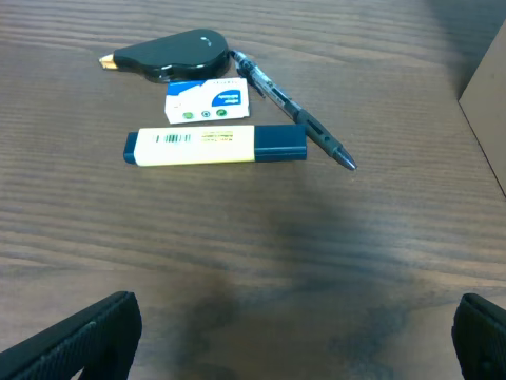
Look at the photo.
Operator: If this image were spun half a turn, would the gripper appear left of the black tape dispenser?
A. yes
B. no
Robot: A. yes
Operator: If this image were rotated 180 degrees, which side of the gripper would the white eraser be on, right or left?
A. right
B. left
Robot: A. right
